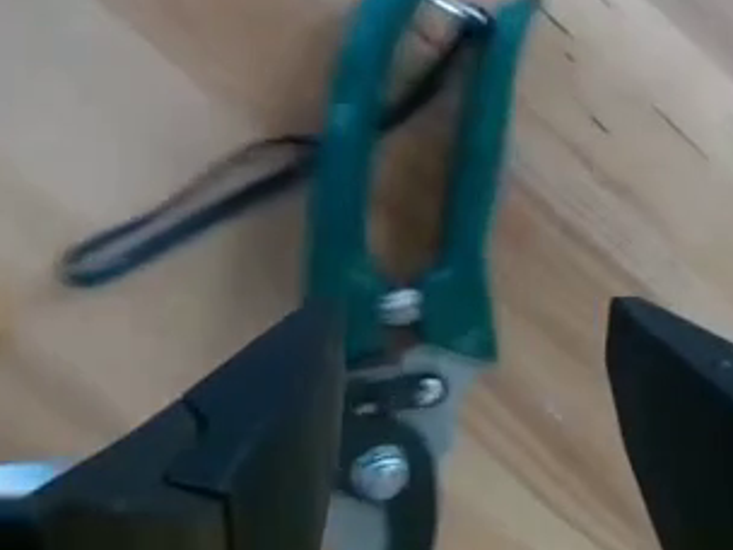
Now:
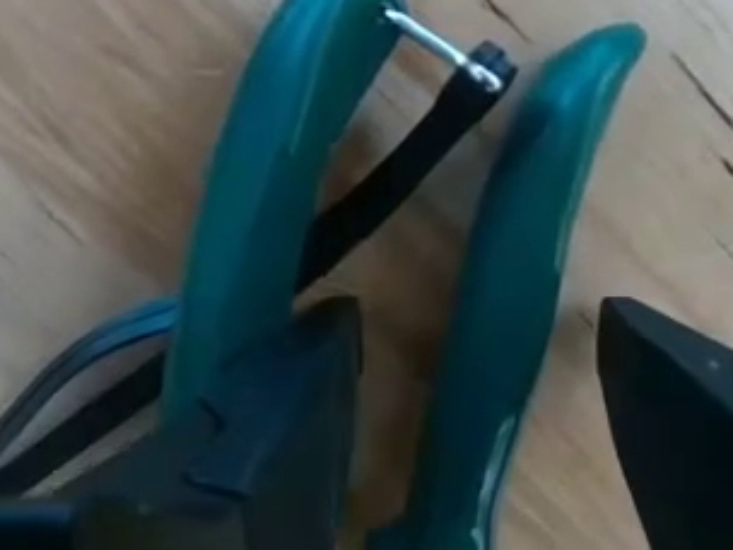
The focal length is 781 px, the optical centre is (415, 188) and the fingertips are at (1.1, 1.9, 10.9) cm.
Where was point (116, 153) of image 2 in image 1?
[251, 70]
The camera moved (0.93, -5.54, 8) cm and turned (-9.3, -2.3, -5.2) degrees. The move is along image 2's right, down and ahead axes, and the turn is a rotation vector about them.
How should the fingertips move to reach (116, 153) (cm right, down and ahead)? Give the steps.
Same point in image 1: (251, 70)
Lens distortion: small
Without the rotation = (251, 70) rotated by (9.3, 2.3, 5.2) degrees = (295, -76)
Shift in y = -76 - 153 = -229 px
Pixels from centre = -76 - 188 = -264 px
Depth = (focal length * move down - pixels from centre * move ahead) / shift = (781 * (-5.54) - (-264) * 8) / (-229) = (-4326.74 - (-2112)) / (-229) = -2214.74 / (-229) = 9.7 cm
Right of the camera = (x - centre x) * depth / focal length = (116 - 415) * 9.7 / 781 = -3.7 cm
Down from the camera = (y - centre y) * depth / focal length = (153 - 188) * 9.7 / 781 = -0.4 cm
Offset = (right, down, depth) - fingertips = (-3.7, -0.4, 9.7) - (1.1, 1.9, 10.9) = (-4.8, -2.3, -1.2) cm
Between the fingers? no
